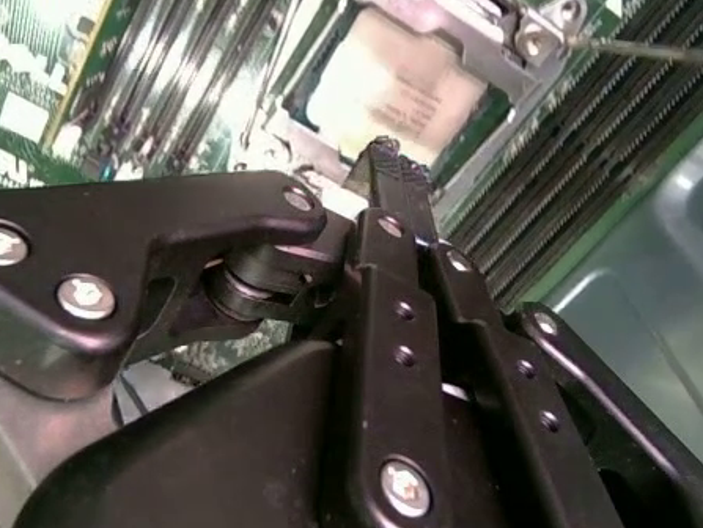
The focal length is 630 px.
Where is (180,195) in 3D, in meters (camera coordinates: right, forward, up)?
(-0.026, 0.095, 0.011)

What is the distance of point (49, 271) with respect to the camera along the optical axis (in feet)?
0.23

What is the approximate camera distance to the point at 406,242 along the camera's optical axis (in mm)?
118

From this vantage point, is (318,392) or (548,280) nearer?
(318,392)

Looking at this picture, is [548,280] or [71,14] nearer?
[71,14]

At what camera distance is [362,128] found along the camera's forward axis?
0.609 feet

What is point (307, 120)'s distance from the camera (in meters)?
0.19

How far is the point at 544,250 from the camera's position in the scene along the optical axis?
21.9 cm

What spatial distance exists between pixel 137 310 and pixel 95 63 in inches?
4.37

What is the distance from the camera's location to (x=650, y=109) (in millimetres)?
189

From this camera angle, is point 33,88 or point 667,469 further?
point 33,88

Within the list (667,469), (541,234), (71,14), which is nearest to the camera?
(667,469)

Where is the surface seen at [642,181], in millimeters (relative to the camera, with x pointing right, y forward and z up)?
(95, 204, 27)

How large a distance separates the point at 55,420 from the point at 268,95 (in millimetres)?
135

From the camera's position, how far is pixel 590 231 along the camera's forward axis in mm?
215

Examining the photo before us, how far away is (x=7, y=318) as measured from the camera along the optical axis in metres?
0.06

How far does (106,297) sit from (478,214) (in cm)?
15.7

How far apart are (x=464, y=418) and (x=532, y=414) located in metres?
0.01

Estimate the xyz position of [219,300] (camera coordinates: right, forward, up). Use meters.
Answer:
(-0.023, 0.108, -0.006)

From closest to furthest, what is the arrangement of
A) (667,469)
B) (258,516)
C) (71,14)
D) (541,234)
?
1. (258,516)
2. (667,469)
3. (71,14)
4. (541,234)

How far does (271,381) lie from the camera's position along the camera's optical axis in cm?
7.8

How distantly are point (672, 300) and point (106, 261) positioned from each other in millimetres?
165

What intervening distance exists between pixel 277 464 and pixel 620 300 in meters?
0.16
